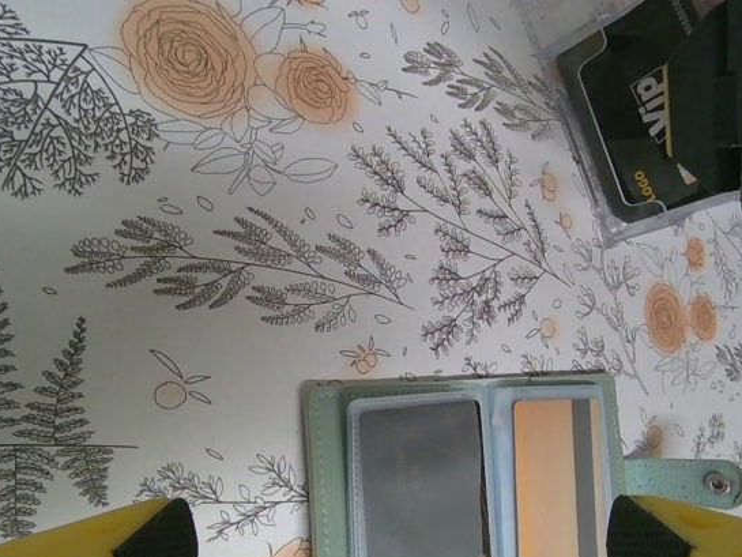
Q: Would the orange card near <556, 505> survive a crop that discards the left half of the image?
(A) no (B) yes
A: (B) yes
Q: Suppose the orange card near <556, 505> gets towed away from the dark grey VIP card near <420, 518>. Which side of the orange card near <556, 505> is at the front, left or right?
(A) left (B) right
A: (B) right
